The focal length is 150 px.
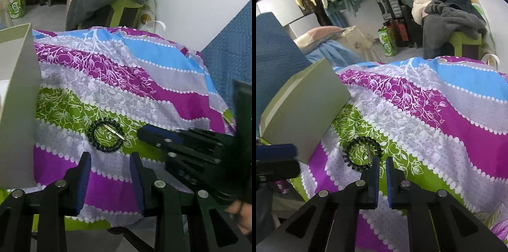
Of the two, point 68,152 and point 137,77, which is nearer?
point 68,152

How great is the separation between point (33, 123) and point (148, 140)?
0.152 metres

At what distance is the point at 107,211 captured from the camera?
0.549 ft

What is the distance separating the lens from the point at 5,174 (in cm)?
7.6

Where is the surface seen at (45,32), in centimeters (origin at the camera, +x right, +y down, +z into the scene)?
(-22.7, -27.1, 31.3)

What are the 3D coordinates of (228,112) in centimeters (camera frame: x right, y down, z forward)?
(27.9, -3.2, 32.6)

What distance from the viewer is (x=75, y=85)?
21.7cm

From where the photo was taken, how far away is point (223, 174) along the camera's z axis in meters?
0.106

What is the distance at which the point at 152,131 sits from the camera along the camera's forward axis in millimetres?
186

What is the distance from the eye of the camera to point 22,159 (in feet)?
0.389

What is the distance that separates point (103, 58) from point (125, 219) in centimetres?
27.6

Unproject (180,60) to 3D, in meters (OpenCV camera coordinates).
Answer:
(0.134, -0.154, 0.313)

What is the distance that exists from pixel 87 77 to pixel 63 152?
0.128 metres

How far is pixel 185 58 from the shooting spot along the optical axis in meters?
0.312

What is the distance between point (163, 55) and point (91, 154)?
0.277 metres

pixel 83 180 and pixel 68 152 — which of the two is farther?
pixel 68 152

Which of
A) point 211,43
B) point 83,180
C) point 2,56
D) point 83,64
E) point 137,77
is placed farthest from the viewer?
point 211,43

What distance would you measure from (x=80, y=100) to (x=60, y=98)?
0.105 feet

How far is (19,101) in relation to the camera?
0.363ft

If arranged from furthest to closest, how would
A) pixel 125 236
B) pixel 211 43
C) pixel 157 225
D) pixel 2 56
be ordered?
1. pixel 125 236
2. pixel 211 43
3. pixel 2 56
4. pixel 157 225

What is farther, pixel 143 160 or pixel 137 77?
pixel 137 77

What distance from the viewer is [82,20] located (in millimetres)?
605

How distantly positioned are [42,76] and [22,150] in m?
0.145
